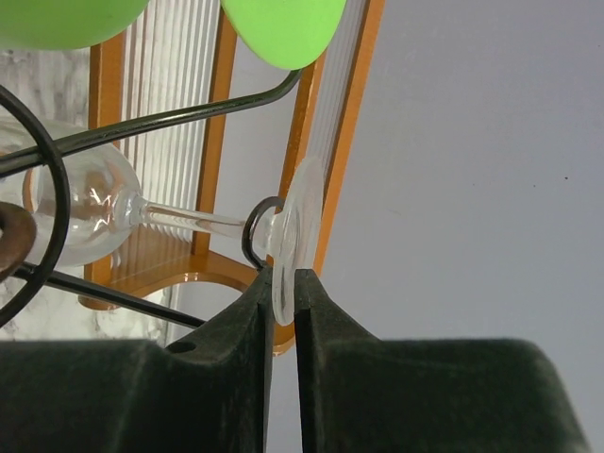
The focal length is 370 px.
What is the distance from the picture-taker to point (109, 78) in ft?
0.82

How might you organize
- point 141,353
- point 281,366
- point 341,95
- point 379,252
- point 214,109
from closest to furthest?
1. point 141,353
2. point 214,109
3. point 341,95
4. point 379,252
5. point 281,366

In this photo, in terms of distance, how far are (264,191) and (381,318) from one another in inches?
9.91

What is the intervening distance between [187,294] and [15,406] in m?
0.67

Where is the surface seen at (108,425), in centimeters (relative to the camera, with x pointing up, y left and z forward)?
(-1.6, 1.6, 3.0)

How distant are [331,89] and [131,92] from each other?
27.9cm

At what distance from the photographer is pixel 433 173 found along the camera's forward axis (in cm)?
46.2

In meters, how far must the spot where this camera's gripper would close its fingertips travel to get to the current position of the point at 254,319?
0.06

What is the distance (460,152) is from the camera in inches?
17.52

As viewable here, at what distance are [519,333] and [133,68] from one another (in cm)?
56.7

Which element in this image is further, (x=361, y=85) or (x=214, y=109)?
(x=361, y=85)

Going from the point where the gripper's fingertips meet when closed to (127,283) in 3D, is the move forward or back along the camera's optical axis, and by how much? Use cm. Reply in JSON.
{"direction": "forward", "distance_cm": 17.4}

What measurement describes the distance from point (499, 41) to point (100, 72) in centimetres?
40.3

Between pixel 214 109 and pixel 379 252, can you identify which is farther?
pixel 379 252

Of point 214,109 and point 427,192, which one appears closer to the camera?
point 214,109

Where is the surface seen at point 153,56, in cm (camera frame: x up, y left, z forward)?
(21.4, 18.7, 45.8)

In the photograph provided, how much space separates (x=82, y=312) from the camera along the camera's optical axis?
0.48m

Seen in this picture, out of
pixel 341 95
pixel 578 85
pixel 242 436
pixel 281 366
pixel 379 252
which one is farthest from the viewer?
pixel 281 366

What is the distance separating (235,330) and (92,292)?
43 mm

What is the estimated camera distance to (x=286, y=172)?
243 millimetres

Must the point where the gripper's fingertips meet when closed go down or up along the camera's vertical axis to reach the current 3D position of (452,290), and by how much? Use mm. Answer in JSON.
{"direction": "down", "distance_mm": 61}

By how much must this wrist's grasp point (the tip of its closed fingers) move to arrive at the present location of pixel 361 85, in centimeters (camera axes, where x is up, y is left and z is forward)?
(13.6, -5.5, 15.7)

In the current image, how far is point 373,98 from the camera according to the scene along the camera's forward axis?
477 mm

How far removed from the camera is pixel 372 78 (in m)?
0.47

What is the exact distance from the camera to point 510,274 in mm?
445

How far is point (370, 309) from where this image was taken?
0.53 meters

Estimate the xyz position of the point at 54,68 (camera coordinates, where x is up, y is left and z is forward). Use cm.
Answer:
(15.8, 24.7, 36.3)
